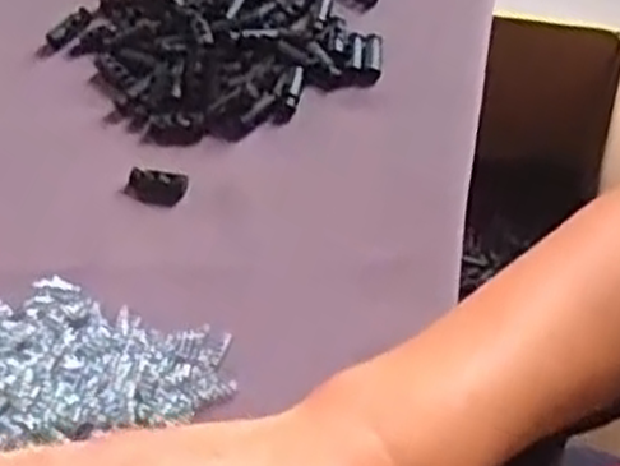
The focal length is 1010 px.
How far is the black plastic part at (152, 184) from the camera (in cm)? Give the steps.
Edges: (126, 182), (186, 192)
Real size ≈ 2.6 cm
Size in pixels = √((186 - 126)² + (192 - 182)²) = 61 px
Distance from the camera = focal length × real size / size in pixels = 1010 × 2.6 / 61 = 43.0 cm
